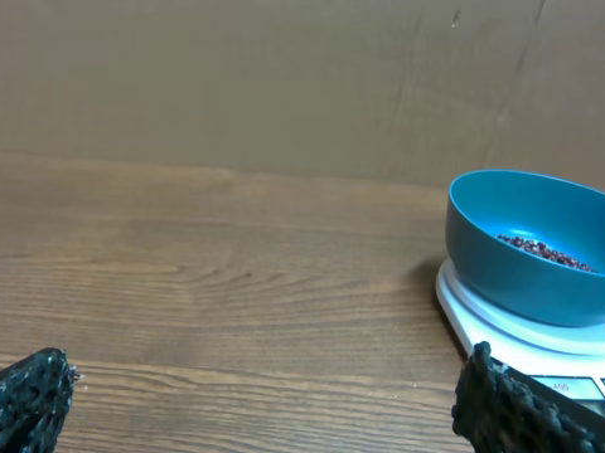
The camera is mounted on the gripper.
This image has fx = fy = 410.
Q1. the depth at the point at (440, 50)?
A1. 54.2 centimeters

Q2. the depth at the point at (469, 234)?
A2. 31.8 centimeters

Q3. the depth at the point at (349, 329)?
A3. 34.5 centimeters

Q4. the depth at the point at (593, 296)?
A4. 28.4 centimeters

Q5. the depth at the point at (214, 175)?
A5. 57.8 centimeters

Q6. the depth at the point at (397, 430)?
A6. 27.0 centimeters

